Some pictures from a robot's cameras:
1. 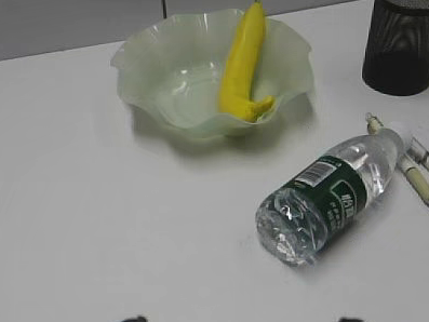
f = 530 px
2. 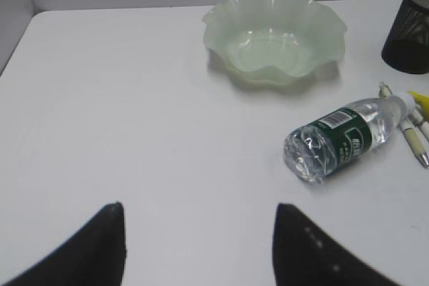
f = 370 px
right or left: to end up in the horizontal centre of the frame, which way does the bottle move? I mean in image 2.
left
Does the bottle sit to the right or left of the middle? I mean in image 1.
right
